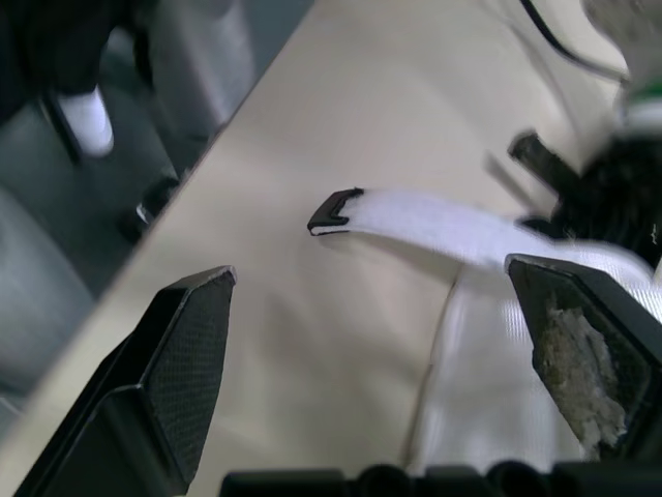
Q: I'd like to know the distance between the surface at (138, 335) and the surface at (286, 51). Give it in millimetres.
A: In the real scene, the surface at (138, 335) and the surface at (286, 51) are separated by 130 millimetres, point to point.
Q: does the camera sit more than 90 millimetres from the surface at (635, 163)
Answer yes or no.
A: yes
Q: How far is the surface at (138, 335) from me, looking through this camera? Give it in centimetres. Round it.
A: The distance from the camera to the surface at (138, 335) is 7 centimetres.
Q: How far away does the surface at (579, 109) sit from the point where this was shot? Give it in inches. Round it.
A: From the lens, the surface at (579, 109) is about 11 inches away.
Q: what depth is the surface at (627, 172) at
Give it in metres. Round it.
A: In this image, the depth of the surface at (627, 172) is roughly 0.17 metres.
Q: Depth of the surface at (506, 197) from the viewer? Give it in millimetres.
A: The estimated depth of the surface at (506, 197) from the camera is 205 millimetres.
